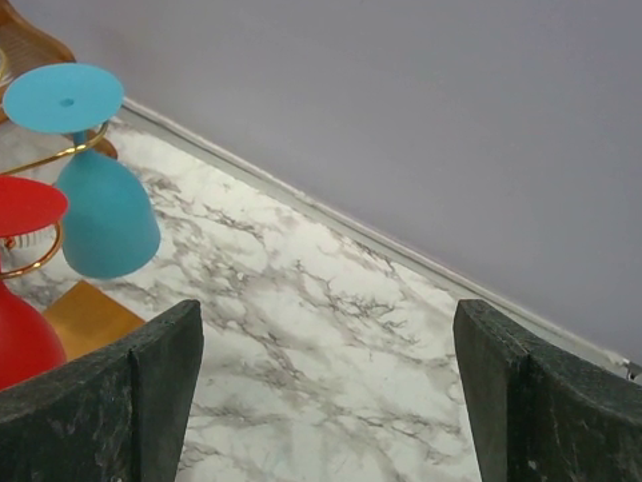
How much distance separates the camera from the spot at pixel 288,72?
Around 69.0 centimetres
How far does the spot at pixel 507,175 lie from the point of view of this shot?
Around 62.3 centimetres
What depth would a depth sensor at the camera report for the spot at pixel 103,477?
Around 9.0 centimetres
